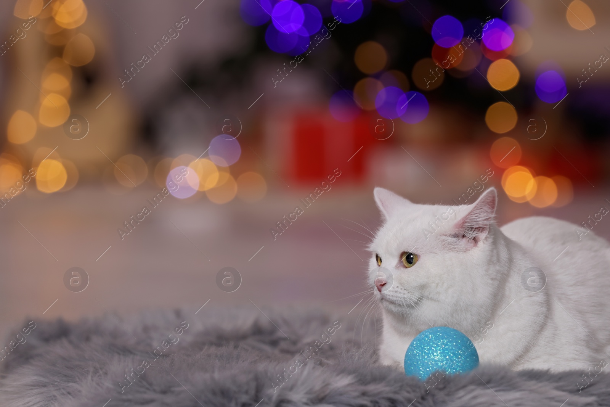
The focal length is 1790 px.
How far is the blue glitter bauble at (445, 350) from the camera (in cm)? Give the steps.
Opposite edges: (403, 360), (479, 360)
Real size ≈ 6.8 cm
Size in pixels = 479 − 403 = 76 px
Depth = focal length × real size / size in pixels = 1790 × 6.8 / 76 = 160.2 cm
